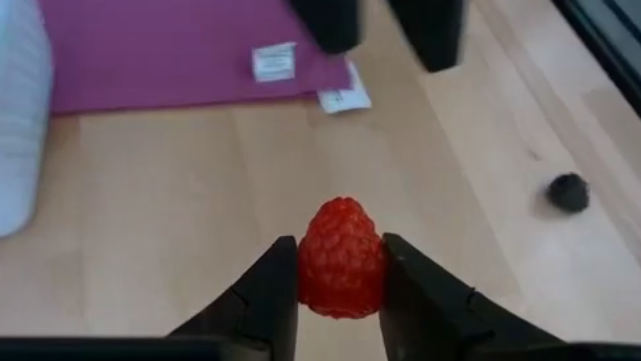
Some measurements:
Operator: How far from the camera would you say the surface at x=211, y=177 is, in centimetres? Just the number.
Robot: 24.6
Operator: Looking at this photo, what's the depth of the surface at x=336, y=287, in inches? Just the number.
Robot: 3.6
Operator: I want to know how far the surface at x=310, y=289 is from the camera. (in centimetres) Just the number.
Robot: 9.3
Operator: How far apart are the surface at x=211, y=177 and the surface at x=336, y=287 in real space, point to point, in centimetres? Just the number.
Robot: 17.0
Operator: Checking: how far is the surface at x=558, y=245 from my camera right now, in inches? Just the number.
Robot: 10.9
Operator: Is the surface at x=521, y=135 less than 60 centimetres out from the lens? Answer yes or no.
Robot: yes
